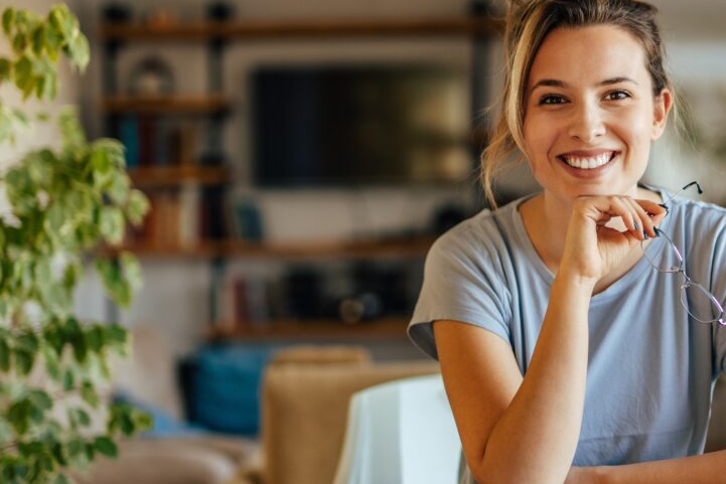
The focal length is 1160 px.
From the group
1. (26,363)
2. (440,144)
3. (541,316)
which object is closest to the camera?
(541,316)

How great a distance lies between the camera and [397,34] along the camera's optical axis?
20.9 ft

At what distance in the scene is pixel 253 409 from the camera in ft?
17.4

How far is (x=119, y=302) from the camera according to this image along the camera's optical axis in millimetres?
2273

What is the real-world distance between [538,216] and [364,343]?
15.7 feet

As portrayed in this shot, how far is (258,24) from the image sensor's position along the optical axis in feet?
20.5

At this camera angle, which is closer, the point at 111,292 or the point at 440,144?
the point at 111,292

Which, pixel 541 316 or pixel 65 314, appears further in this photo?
pixel 65 314

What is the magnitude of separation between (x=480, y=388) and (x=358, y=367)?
4.46 feet

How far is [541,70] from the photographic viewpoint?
5.17 ft

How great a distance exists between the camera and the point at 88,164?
215 centimetres

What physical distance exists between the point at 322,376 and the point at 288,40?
406cm

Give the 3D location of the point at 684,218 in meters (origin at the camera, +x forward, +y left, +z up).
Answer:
(1.62, -0.45, 0.03)

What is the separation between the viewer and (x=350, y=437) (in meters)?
1.72

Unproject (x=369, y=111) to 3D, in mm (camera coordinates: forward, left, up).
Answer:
(6243, -34, 703)

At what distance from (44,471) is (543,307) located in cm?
101

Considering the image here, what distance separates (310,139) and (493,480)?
5.09m

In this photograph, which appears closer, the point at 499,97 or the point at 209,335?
the point at 499,97

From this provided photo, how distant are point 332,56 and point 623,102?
16.3 feet

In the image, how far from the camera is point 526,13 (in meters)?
1.62

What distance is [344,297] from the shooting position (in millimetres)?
6207

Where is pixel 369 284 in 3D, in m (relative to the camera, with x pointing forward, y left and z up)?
(6.19, -0.03, -0.23)

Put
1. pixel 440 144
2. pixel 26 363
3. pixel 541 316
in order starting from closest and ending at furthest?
1. pixel 541 316
2. pixel 26 363
3. pixel 440 144
